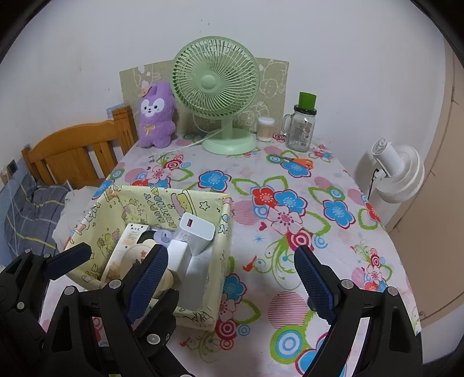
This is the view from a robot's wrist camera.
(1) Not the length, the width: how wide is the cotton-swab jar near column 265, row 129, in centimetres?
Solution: roughly 5.8 cm
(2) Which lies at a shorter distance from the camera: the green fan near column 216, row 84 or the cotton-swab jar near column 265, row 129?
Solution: the green fan
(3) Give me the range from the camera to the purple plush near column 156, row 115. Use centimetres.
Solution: roughly 48.2 cm
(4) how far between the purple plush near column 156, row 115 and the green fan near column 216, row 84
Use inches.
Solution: roughly 9.9 in
